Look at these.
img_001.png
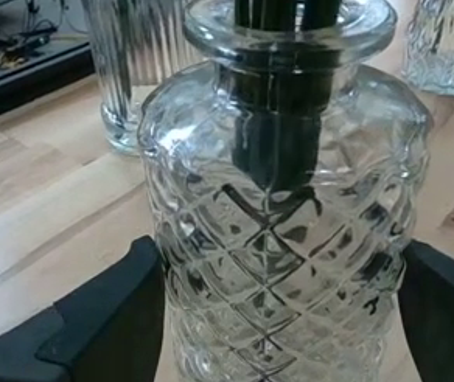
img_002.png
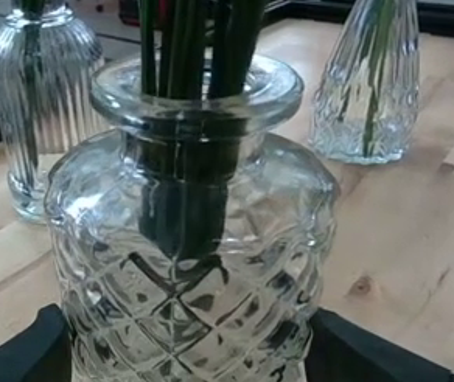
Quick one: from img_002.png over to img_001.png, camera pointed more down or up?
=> Down
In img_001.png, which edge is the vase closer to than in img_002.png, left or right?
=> Right
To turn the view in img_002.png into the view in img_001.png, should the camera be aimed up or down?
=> Down
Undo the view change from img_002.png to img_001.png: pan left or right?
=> Right
